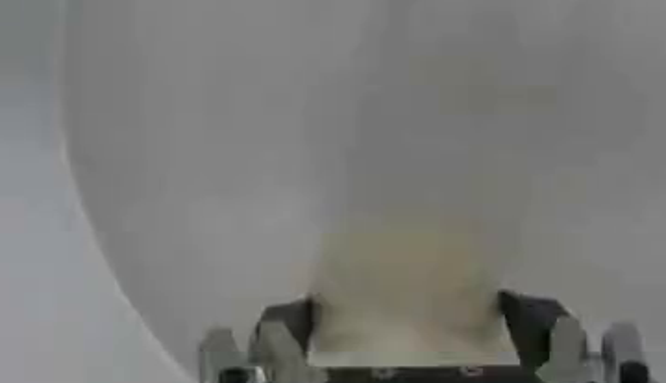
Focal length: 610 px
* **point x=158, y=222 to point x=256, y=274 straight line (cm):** 4.2
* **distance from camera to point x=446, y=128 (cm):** 24.4
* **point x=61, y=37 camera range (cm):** 21.6
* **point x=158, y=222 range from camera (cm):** 23.3
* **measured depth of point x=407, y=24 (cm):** 24.1
